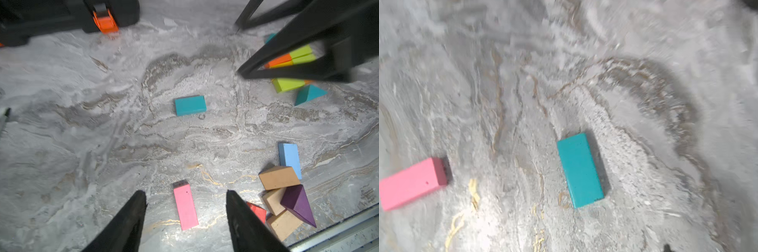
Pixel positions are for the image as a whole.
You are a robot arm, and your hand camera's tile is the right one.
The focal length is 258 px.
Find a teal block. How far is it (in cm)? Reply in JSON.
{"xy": [580, 170], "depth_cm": 23.5}
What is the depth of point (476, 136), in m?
0.26
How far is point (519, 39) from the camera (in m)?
0.28
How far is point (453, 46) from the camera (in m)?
0.29
